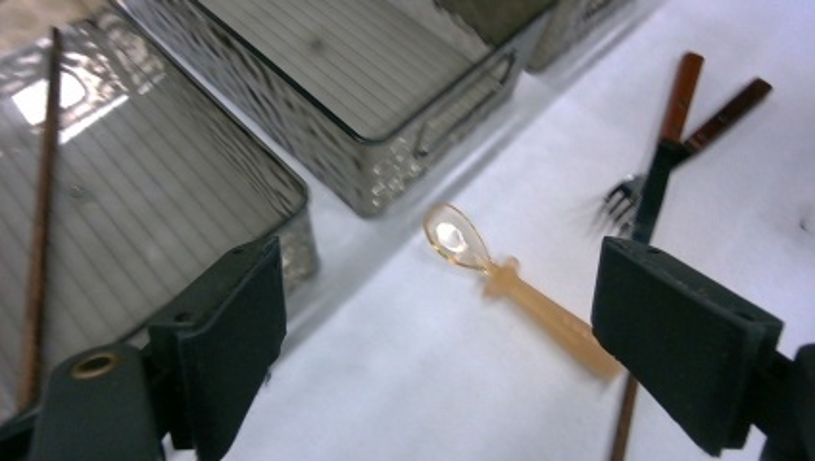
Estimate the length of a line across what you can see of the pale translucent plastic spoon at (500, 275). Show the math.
Actual size ~ 13.4 cm
Endpoints: (427, 213), (614, 374)
Size in the image = sqrt((614 - 427)**2 + (374 - 213)**2) = 247 px
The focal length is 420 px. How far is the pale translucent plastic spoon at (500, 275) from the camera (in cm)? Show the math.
Depth = focal length * actual size / size in the image = 420 * 13.4 / 247 = 22.8 cm
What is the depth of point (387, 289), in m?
0.231
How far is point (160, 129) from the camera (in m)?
0.259
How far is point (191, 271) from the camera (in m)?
0.223
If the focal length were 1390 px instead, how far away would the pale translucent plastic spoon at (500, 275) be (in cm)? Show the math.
Depth = focal length * actual size / size in the image = 1390 * 13.4 / 247 = 75.4 cm
